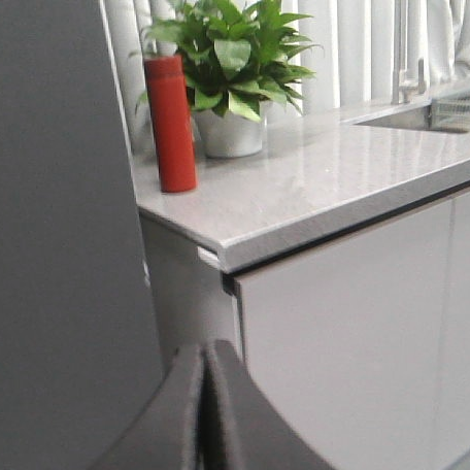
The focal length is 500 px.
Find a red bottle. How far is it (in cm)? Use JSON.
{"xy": [168, 124], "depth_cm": 91.4}
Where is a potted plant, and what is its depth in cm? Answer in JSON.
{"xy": [233, 61], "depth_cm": 100.3}
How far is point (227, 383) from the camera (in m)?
0.092
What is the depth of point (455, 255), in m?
1.021
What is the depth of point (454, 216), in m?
0.982
